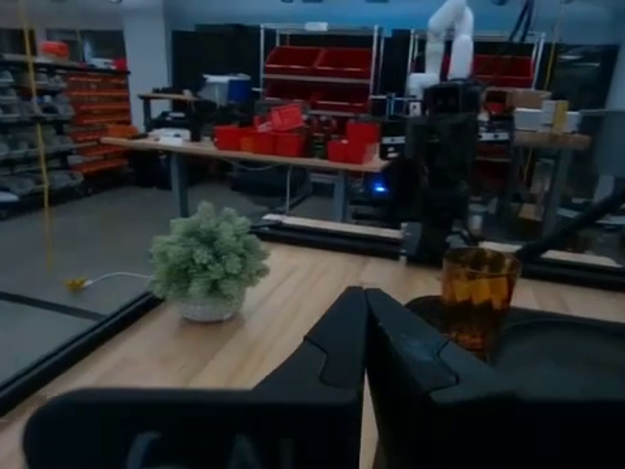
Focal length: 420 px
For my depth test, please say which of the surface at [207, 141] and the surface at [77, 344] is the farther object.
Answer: surface at [207, 141]
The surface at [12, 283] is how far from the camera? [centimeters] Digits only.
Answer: 257.1
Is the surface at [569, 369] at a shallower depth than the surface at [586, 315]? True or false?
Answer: True
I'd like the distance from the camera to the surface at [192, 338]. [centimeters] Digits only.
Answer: 51.8
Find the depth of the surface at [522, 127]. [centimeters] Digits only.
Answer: 196.4
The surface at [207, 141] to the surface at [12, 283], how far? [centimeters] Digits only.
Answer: 144.7
